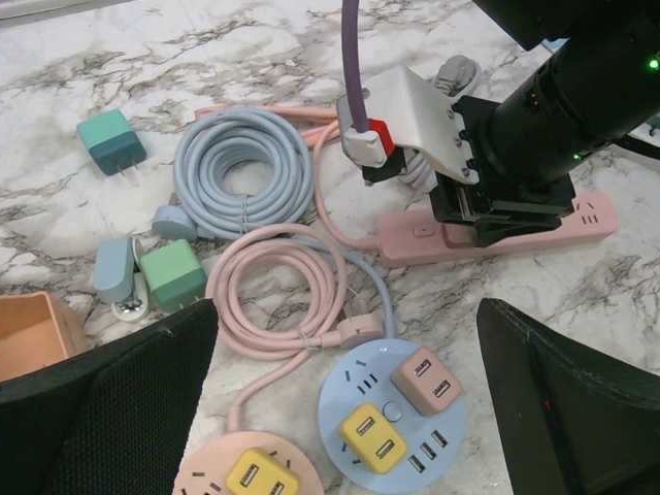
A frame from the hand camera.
What lateral correction lines the TCP up with the pink power strip at [421, 241]? (in inches) A rough figure will do. Return JSON. Positive means right.
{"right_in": 2}

What lateral correction lines the TCP up with the teal plug at [108, 136]? (in inches) A rough figure will do. Return JSON. Use signs: + is right.
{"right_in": -9}

How far is the yellow plug at [366, 430] from my fingertips? (in inches) A rough figure will do. Return JSON.
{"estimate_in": 6}

How much more must the gripper move forward for its fingers to be level with the round blue socket at [357, 384]? (in inches) A rough figure will do. Return JSON.
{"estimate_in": 2}

Let me know the depth of the pink power strip at [421, 241]. (in inches) A rough figure will do. Return JSON.
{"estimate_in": 15}

how much further forward from fingertips to the teal plug at [108, 136]
(in inches) A rough figure will do. Return JSON.
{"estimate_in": 10}

